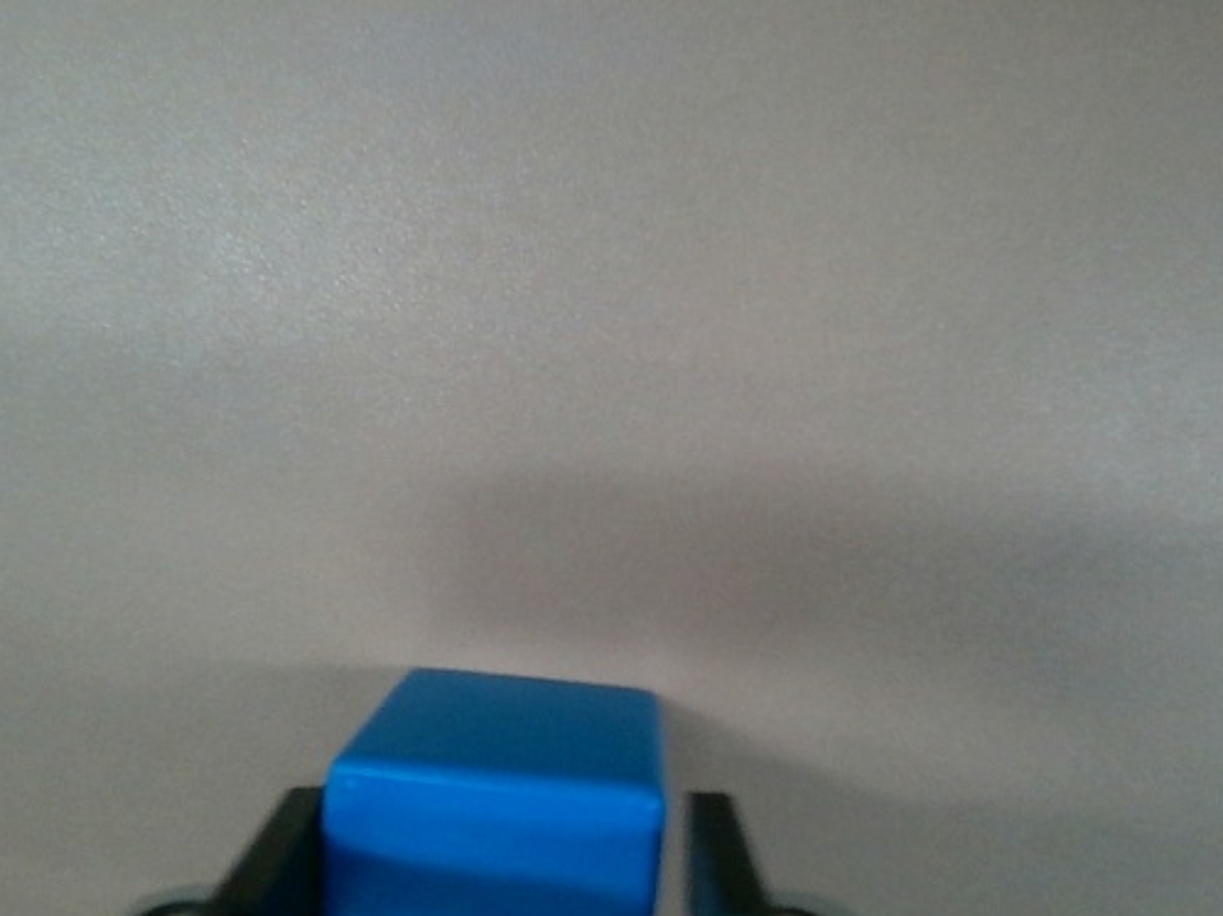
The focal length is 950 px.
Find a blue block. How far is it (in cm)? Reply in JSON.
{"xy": [494, 804], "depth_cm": 13.5}
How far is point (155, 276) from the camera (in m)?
0.17
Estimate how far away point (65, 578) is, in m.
0.18
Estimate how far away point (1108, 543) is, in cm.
17.1
